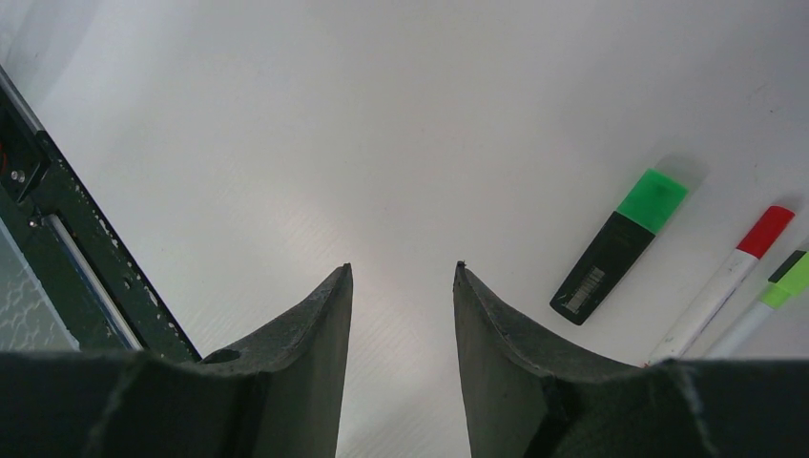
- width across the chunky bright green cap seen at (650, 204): 0.026m
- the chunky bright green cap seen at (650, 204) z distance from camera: 0.245m
